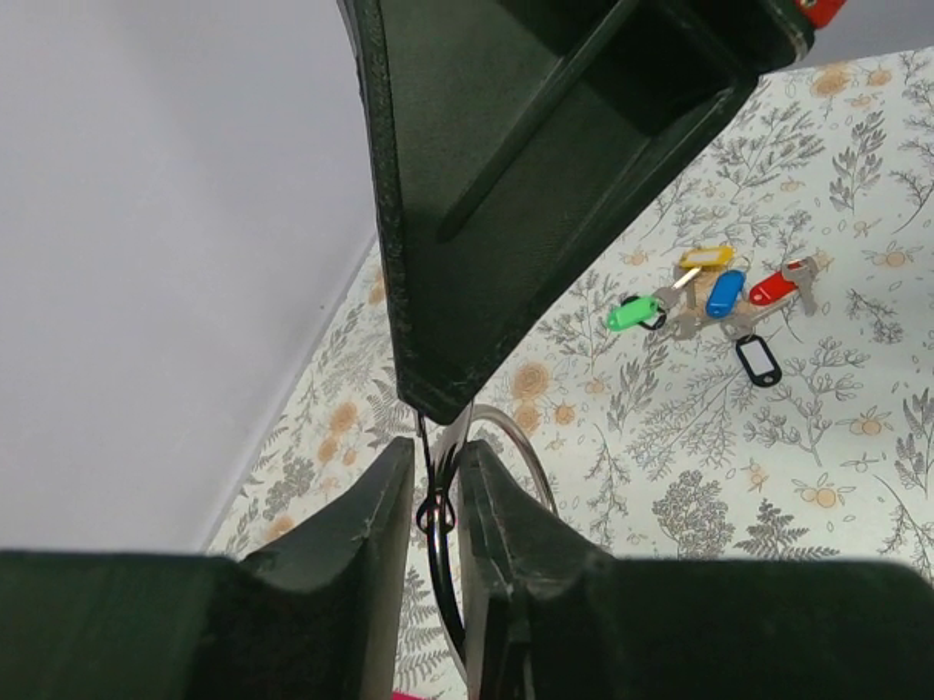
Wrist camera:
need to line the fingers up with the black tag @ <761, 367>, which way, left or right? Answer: right
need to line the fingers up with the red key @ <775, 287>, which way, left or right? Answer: right
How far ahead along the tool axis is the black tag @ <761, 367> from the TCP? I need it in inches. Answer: 8 inches
